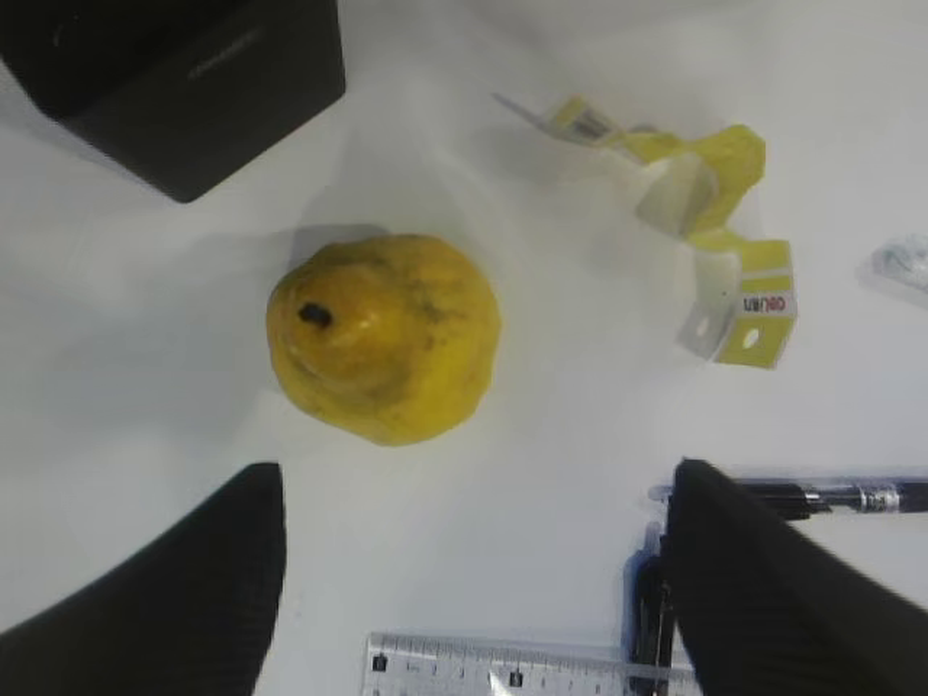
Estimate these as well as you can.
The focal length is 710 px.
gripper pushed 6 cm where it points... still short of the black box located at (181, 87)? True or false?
true

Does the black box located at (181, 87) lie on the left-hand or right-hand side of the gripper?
Left.

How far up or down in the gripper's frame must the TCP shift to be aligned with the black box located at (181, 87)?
Up: 6.4 cm.

